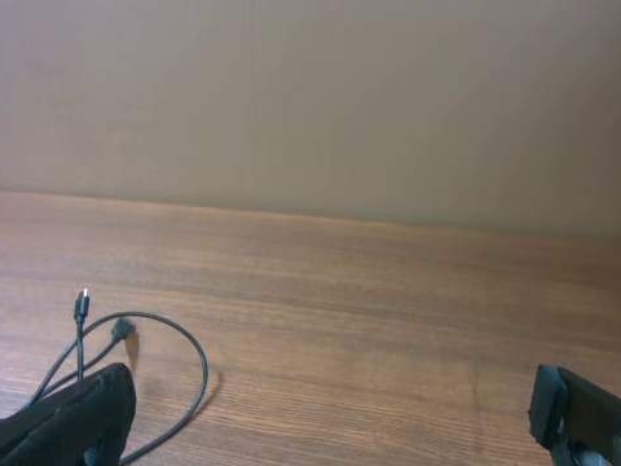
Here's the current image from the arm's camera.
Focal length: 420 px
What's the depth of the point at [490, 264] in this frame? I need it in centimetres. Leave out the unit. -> 51
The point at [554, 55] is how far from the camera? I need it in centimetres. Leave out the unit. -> 49
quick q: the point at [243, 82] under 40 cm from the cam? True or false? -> false
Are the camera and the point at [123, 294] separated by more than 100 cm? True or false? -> false
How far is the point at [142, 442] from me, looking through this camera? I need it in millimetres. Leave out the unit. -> 298
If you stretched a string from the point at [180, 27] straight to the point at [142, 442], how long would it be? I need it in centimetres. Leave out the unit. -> 51
